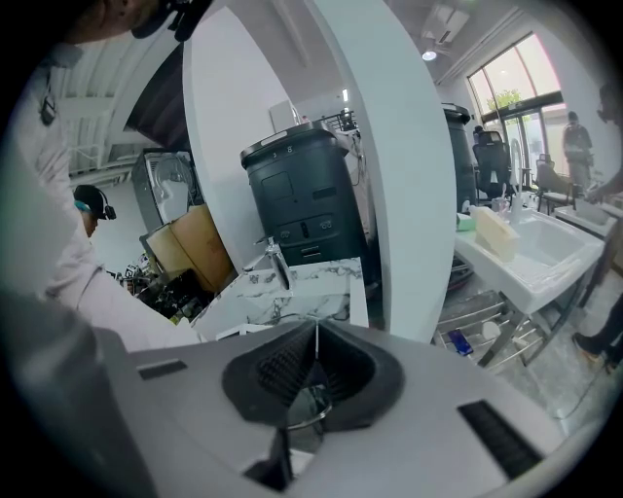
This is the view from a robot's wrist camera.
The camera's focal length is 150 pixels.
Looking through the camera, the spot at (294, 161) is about 63.5 centimetres away.
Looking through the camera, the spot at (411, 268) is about 41.1 centimetres away.
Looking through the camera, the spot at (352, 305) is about 26.3 centimetres away.
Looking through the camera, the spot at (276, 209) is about 74.5 centimetres away.
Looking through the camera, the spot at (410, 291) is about 44.1 centimetres away.
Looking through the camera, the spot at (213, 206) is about 70.9 centimetres away.
